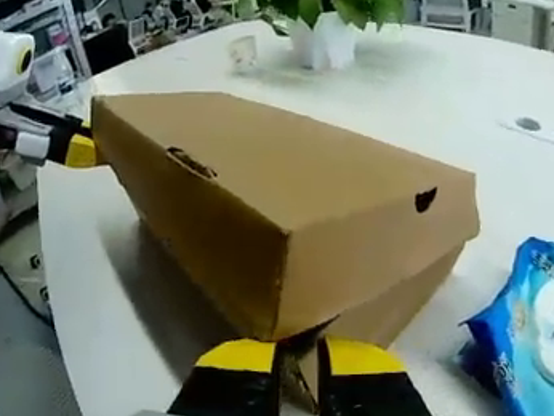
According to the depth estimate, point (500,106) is 0.437 meters from the camera.
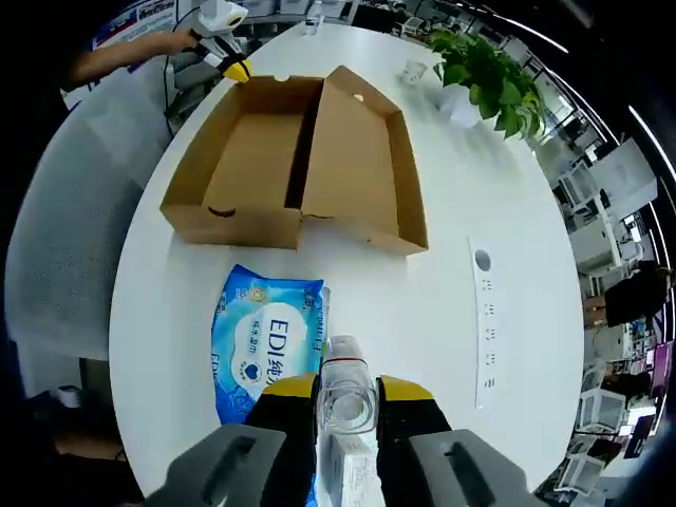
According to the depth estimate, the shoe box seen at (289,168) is 0.302 meters from the camera.
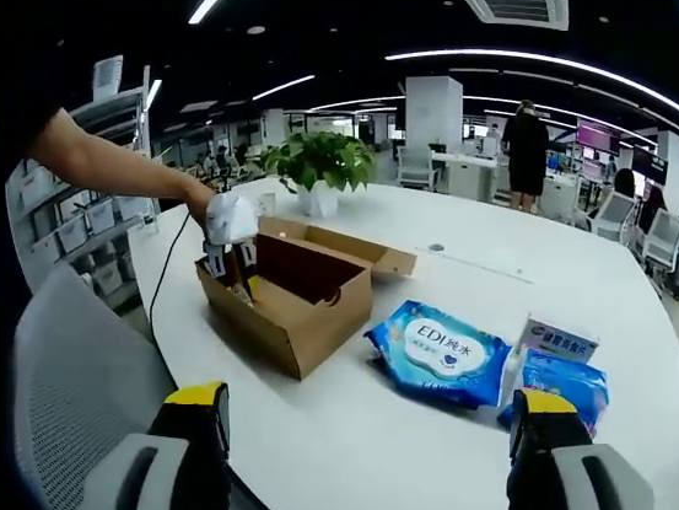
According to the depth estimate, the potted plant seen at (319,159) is 0.783 meters from the camera.
